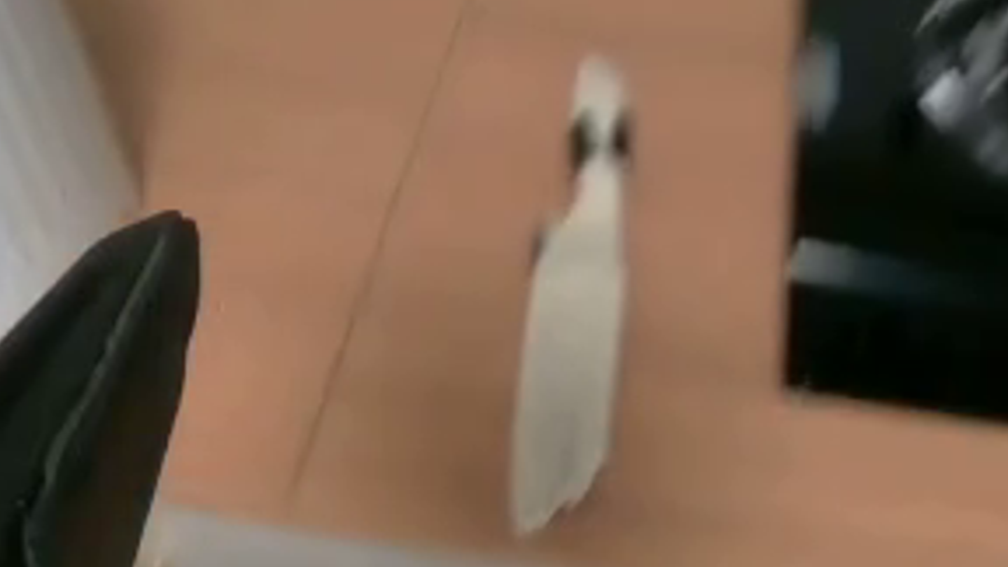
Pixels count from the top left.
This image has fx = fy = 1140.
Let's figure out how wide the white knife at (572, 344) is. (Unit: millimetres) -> Probably around 42 mm.
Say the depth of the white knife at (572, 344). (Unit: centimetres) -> The camera is 49.7 cm from the white knife at (572, 344).
